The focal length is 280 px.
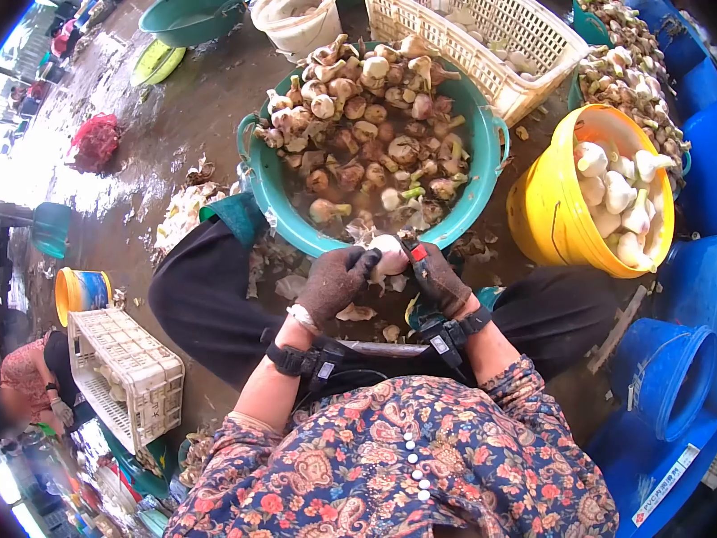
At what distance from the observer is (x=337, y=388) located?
399 millimetres

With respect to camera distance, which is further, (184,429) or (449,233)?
(184,429)

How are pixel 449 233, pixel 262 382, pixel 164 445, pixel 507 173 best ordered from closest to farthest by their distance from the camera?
pixel 262 382 → pixel 449 233 → pixel 507 173 → pixel 164 445

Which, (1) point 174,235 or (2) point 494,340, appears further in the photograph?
(1) point 174,235

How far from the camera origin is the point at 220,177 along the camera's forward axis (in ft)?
2.575

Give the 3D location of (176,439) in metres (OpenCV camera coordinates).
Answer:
(-0.801, 0.748, 0.845)

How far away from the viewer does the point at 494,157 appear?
48.3 cm

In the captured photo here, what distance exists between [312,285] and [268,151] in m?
0.420

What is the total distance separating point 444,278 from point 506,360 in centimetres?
14.3

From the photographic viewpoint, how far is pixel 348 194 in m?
0.603

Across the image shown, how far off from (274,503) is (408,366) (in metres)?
0.299

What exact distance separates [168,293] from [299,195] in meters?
0.383

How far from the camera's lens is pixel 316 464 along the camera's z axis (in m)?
0.177

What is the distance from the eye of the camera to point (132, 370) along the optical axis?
632 millimetres

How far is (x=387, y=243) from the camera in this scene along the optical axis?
0.378 metres

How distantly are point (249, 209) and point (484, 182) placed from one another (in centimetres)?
52.5

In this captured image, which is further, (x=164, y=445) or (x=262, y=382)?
(x=164, y=445)

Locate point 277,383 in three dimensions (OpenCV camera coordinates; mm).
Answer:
(-101, 142, 315)

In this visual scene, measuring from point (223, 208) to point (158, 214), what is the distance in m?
0.589

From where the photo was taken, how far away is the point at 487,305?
0.450 meters

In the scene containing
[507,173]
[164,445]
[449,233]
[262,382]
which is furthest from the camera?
[164,445]

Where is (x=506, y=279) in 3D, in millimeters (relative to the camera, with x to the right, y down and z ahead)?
(394, 26, 660)

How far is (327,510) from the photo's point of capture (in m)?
0.139
